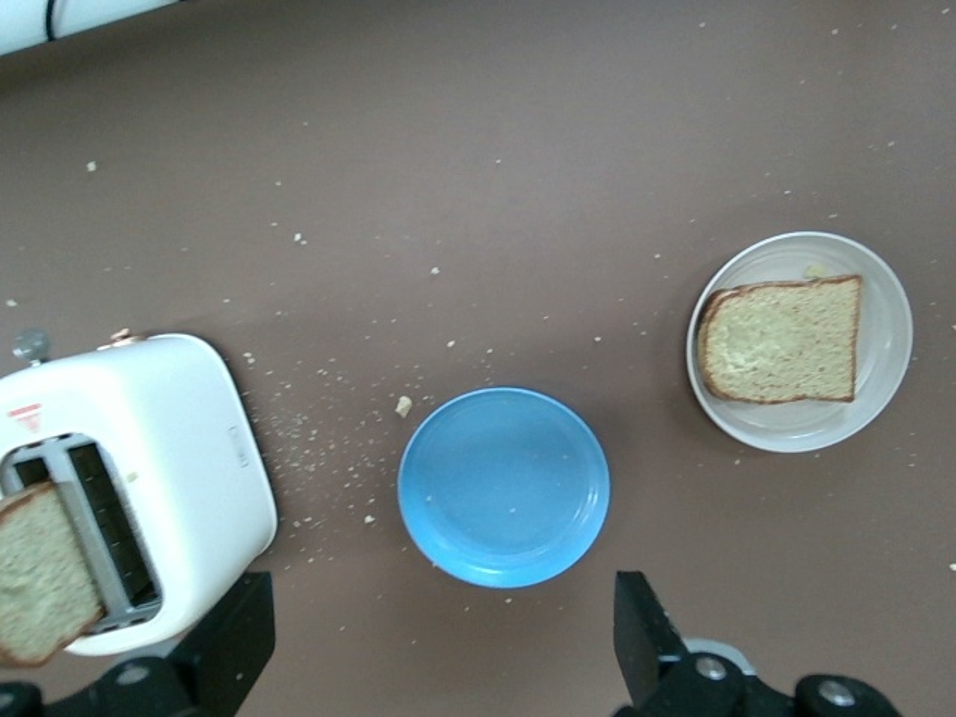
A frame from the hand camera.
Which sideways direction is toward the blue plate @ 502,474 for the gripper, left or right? right
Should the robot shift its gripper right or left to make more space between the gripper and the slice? left
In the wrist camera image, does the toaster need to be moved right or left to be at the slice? right
